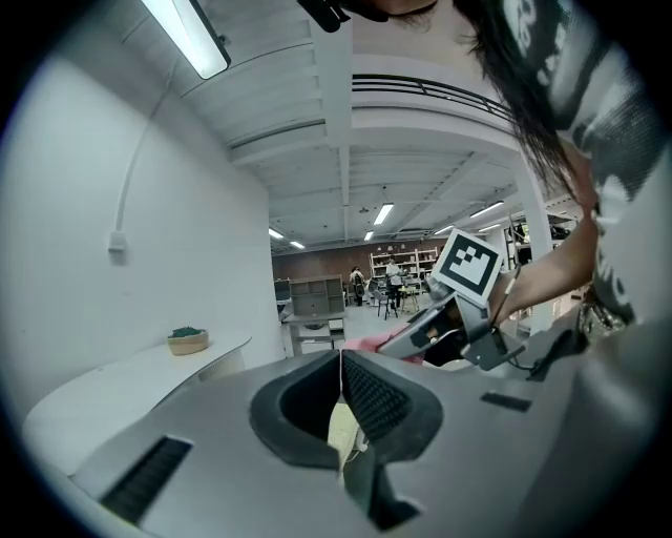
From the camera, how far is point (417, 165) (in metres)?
2.139

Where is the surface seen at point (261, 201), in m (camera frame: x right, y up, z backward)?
(-1.190, 1.105, -2.230)

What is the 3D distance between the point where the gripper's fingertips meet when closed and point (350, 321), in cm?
432.7

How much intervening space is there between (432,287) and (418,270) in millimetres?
5278

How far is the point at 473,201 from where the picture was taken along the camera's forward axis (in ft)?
9.970

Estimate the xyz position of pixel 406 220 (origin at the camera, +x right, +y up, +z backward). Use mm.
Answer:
(2047, 1501, -4292)

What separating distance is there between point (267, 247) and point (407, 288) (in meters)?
3.683

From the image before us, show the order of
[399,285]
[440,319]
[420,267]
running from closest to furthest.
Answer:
[440,319], [399,285], [420,267]

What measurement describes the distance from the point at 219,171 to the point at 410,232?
195.87 inches

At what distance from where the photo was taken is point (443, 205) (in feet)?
11.601

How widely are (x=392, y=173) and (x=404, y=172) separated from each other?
22.8cm

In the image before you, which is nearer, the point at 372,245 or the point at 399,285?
the point at 399,285

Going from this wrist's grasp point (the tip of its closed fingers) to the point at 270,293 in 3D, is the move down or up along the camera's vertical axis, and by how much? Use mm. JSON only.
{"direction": "down", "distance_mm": 295}

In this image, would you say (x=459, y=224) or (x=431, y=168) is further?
(x=459, y=224)

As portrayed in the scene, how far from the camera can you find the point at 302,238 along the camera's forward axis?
485.0 centimetres

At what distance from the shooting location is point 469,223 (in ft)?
13.440

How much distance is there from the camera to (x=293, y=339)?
244.3 centimetres

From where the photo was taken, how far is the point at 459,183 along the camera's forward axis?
2258mm

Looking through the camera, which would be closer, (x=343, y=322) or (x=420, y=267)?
(x=343, y=322)

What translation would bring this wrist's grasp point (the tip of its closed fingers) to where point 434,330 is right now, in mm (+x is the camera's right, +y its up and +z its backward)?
(106, -17, -52)

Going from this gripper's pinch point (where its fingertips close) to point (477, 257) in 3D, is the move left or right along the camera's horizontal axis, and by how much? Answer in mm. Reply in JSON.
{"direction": "right", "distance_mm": 141}

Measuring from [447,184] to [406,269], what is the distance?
288.7 centimetres

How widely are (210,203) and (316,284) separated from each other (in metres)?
1.935

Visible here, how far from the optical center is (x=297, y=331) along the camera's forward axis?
262.5 cm

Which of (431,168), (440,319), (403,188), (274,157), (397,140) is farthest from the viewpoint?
(403,188)

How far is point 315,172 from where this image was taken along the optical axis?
226.5 centimetres

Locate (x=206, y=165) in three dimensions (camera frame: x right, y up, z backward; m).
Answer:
(-1.239, 1.000, -1.062)
